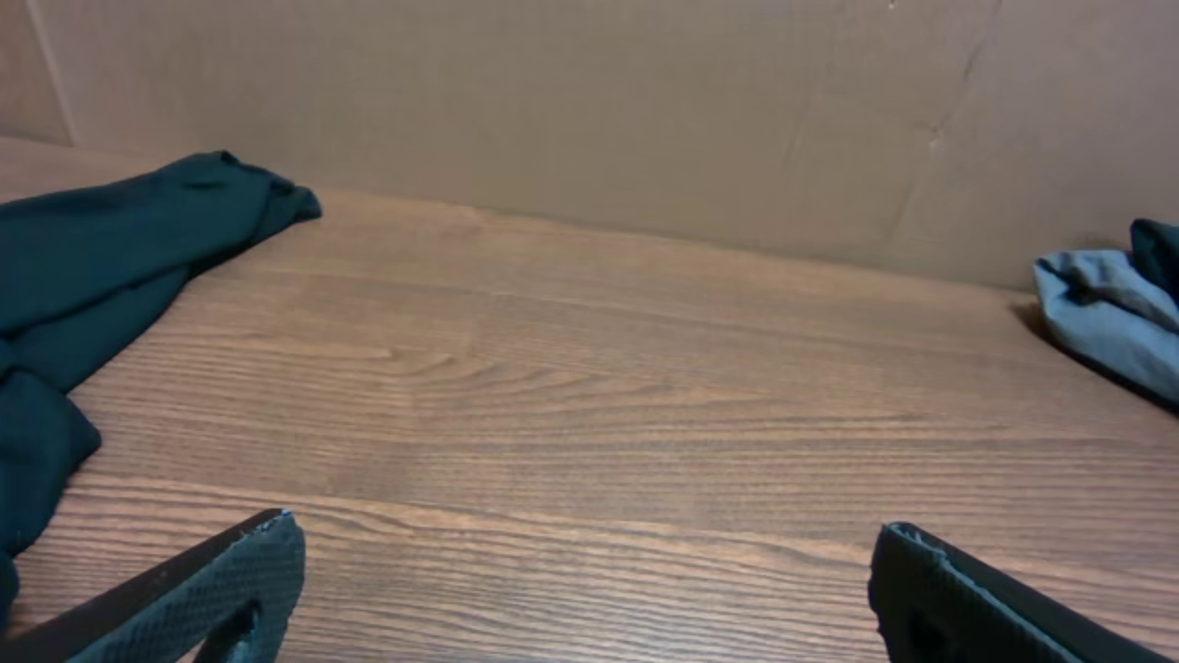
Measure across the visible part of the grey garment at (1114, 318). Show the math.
True span ≈ 8.6 cm
Endpoints: (1093, 359), (1138, 275)
Span in the image = √((1138 − 1093)² + (359 − 275)²) = 95 px
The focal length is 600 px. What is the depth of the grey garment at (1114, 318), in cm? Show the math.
Depth = focal length × true span / span in the image = 600 × 8.6 / 95 = 54.3 cm
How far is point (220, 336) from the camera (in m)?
0.37
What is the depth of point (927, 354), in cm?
51.0
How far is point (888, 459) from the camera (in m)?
0.38
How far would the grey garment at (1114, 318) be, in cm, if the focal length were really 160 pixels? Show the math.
Depth = focal length × true span / span in the image = 160 × 8.6 / 95 = 14.5 cm
